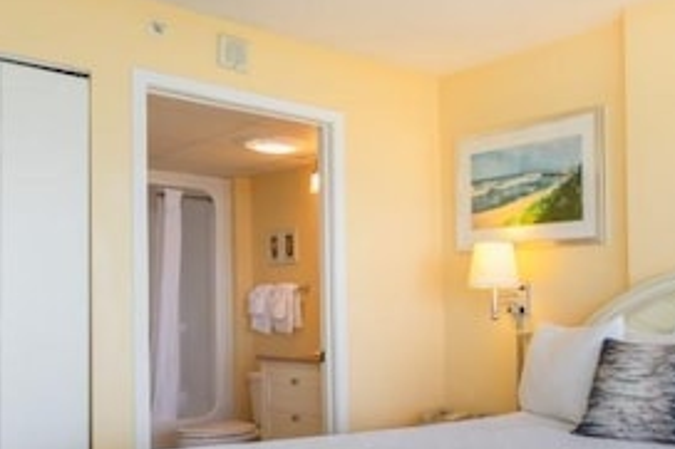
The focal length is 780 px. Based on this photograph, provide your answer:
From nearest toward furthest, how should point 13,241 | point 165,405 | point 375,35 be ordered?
point 13,241 → point 375,35 → point 165,405

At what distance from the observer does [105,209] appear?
3345 mm

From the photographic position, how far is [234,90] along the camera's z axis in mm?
3712

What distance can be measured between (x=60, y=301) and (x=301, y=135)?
80.3 inches

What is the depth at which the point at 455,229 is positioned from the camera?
4174 millimetres

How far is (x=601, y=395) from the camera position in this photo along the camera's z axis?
96.3 inches

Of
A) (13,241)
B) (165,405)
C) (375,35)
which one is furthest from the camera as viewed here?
(165,405)

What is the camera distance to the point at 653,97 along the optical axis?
3.17 meters

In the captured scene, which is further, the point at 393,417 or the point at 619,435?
the point at 393,417

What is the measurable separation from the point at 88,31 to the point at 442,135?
1.82 m

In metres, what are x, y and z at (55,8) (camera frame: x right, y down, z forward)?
(-1.02, -0.79, 3.34)

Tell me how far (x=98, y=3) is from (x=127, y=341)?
1.33m

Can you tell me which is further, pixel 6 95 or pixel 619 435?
pixel 6 95

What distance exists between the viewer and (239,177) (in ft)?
21.4

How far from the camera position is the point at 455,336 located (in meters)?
4.17

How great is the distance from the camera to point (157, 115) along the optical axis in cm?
462

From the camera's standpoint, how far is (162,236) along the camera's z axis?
6.09m

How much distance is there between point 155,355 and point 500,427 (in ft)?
12.0

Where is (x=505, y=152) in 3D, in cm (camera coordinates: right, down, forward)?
(85, -36, 392)

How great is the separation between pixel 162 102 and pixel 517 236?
1921 mm

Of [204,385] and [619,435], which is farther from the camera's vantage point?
[204,385]

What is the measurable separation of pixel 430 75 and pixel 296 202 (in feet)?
6.21

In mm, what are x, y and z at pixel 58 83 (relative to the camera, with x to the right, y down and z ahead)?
(-1014, -511, 3309)
